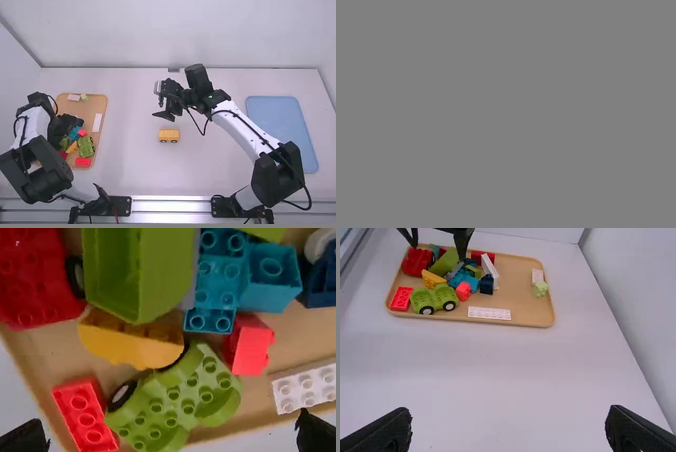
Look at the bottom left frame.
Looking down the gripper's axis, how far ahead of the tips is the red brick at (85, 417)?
about 8.4 centimetres
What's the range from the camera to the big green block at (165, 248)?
about 11.7 centimetres
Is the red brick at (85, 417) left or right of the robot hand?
left
